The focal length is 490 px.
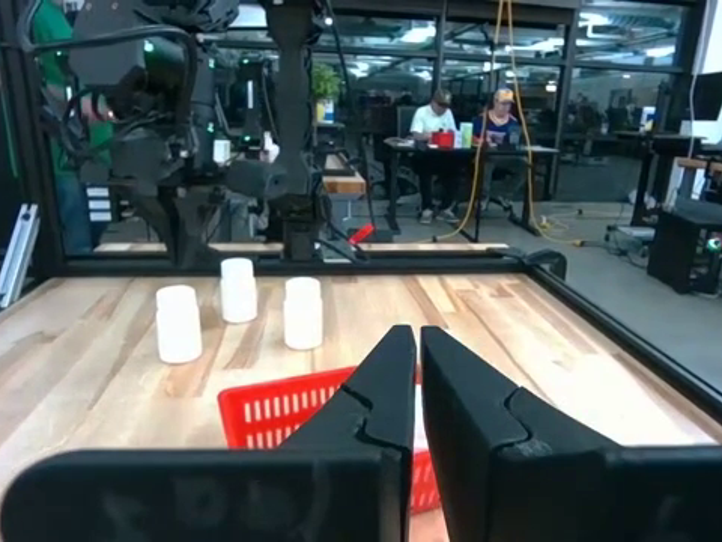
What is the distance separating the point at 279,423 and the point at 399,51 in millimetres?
4390

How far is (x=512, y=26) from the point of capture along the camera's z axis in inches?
164.72

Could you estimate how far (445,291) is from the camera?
699 millimetres

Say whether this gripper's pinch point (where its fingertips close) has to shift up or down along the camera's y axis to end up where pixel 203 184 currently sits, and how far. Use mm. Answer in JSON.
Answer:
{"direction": "up", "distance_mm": 99}

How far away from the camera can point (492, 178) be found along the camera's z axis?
416.2 centimetres

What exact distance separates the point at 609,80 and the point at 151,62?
4.826 meters

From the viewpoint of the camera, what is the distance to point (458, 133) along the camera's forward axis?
12.146 ft

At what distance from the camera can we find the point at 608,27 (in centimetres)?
419.8

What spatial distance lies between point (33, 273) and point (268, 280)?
0.326 meters

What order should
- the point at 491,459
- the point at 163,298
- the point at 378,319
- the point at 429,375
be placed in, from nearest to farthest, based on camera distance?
the point at 491,459, the point at 429,375, the point at 163,298, the point at 378,319

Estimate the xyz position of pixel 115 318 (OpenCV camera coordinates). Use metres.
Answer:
(-0.289, 0.056, 0.588)

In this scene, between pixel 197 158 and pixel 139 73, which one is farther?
pixel 197 158

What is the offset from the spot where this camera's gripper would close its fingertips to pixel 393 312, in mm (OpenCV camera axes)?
(27, 34, 515)

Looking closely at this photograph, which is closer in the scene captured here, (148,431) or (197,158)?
(148,431)

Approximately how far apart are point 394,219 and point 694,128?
2240 millimetres

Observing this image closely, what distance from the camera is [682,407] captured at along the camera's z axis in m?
0.427

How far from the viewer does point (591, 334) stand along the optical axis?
1.864 ft

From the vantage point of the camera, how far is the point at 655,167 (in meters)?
3.589

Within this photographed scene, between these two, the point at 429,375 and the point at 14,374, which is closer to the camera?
the point at 429,375

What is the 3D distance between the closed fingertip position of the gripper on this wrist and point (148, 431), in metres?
0.351

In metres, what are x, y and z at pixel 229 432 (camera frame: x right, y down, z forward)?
(-0.087, 0.108, 0.330)

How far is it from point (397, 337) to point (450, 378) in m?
0.019

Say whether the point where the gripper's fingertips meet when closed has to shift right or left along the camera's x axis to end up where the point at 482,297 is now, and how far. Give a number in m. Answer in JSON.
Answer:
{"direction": "right", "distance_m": 0.153}

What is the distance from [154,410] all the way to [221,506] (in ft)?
1.398

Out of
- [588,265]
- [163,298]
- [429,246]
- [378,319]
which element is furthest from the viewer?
[588,265]

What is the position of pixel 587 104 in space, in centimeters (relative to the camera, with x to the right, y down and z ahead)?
(204.5, -149.9, 432.9)

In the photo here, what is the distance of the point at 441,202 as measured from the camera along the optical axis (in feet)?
13.108
